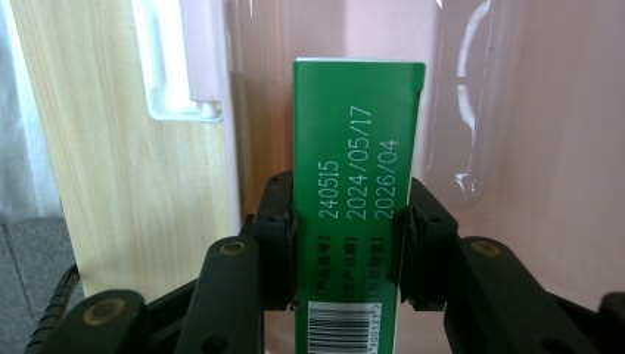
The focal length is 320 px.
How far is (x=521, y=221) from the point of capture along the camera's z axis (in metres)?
0.24

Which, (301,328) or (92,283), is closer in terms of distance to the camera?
(301,328)

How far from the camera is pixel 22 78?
24.0cm

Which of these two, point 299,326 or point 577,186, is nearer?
point 299,326

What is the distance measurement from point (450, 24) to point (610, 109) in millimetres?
128

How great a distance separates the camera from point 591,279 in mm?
254

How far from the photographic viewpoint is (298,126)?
73 mm

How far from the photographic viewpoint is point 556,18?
0.20 m

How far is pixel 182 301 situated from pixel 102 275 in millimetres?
224

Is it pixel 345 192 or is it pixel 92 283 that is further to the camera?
pixel 92 283

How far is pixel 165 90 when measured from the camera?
10.4cm

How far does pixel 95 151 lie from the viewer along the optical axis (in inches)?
8.49

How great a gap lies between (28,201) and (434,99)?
345 millimetres

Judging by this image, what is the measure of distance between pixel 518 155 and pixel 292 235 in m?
0.21

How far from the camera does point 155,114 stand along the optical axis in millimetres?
107

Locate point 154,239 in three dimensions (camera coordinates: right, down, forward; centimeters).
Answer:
(-11.7, 4.7, 23.6)

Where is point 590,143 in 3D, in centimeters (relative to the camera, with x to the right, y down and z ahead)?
(19.4, -2.3, 22.2)

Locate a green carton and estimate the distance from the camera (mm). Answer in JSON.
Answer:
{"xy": [357, 199], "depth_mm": 77}
